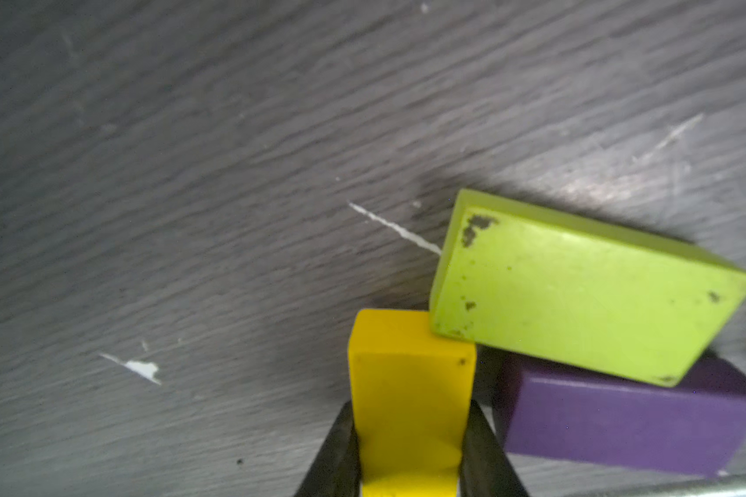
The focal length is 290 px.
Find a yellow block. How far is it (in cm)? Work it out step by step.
Location: (410, 365)
Edge pixels: (352, 404), (468, 410)
Size in the image = sqrt((468 - 352)^2 + (410 - 404)^2) = 116 px
Actual size ≈ 2.8 cm
Distance from the camera = focal length * actual size / size in the image = 290 * 2.8 / 116 = 7.0 cm
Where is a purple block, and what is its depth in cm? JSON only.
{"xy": [631, 419], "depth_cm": 7.5}
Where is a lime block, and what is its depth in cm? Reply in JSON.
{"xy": [585, 292], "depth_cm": 6.1}
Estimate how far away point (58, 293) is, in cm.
9.0
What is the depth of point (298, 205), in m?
0.073
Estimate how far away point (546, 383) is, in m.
0.072
